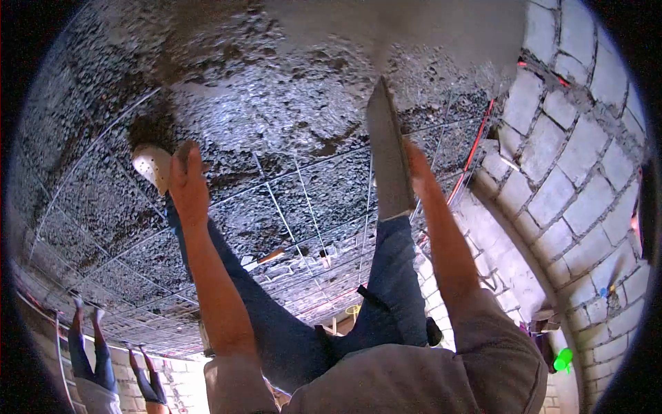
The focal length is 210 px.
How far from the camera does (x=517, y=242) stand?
1.126 meters

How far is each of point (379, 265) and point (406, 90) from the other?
584 millimetres

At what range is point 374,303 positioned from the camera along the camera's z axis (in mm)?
529

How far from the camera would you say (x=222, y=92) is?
0.373m

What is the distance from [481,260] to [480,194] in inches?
23.08

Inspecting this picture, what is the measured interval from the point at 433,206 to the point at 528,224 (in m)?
1.255

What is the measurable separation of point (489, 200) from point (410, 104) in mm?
1033

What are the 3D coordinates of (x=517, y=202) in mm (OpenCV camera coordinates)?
(1211, -62, 988)

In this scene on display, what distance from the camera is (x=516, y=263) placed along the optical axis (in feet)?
3.313

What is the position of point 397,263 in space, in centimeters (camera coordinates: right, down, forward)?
(20.5, 16.1, 63.3)

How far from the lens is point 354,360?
0.276m

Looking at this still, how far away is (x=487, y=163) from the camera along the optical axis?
3.680 ft

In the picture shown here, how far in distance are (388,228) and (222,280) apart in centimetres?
57.2

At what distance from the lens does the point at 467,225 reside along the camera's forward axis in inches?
60.20

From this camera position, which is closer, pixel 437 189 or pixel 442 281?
pixel 442 281

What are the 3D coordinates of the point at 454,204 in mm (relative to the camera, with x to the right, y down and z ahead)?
(957, -59, 1460)

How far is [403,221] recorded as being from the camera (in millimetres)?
747

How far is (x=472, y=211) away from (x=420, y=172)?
4.263 ft

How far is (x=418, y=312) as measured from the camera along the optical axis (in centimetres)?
51.2
